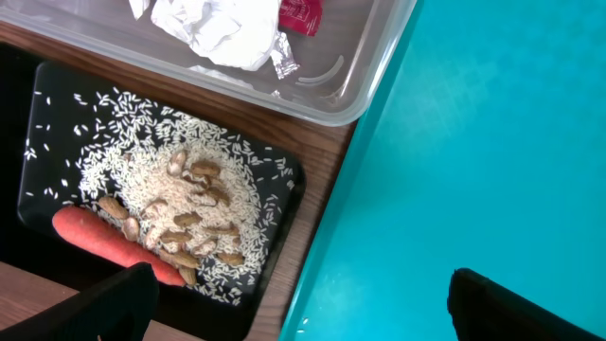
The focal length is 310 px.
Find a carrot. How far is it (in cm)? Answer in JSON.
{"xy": [80, 227], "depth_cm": 27.8}
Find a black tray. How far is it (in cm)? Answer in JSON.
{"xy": [209, 318], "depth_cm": 29.5}
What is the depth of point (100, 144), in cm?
27.9
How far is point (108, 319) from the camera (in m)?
0.073
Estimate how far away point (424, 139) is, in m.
0.254
